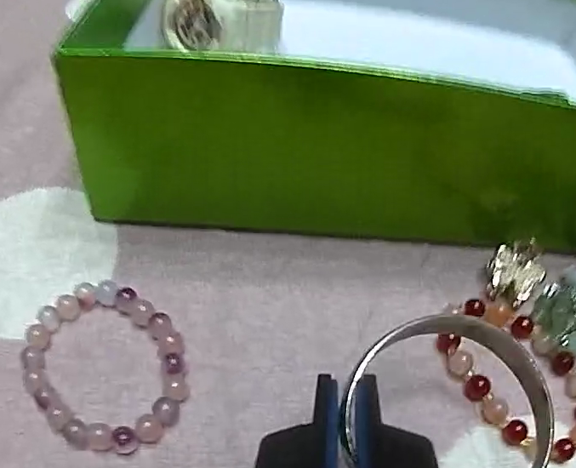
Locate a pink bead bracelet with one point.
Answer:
[105,372]

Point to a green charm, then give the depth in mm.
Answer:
(569, 311), 168 mm

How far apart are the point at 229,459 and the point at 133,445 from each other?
1.10 inches

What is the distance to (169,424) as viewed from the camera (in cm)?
14.3

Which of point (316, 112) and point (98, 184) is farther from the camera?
point (98, 184)

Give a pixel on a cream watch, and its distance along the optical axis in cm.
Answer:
(216, 14), 23.1 cm

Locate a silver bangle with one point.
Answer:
(535, 389)

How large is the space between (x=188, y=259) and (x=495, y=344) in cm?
10.6

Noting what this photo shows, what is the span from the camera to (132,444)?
0.135 meters

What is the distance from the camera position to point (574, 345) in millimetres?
160

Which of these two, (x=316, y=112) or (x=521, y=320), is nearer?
(x=316, y=112)

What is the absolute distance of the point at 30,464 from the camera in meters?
0.130

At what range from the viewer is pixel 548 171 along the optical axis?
6.36 inches

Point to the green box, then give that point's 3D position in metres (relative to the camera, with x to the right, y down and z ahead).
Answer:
[386,141], at (0.030, -0.028, 0.157)

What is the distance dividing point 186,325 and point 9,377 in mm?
62

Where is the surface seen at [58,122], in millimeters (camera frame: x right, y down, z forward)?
(-109, -53, 226)

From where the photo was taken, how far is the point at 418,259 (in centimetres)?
19.1

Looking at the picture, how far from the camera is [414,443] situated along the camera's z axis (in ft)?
0.300

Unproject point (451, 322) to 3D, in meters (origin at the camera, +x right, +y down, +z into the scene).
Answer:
(0.046, 0.025, 0.141)

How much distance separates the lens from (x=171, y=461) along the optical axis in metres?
0.137

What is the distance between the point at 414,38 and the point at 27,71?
0.227 m
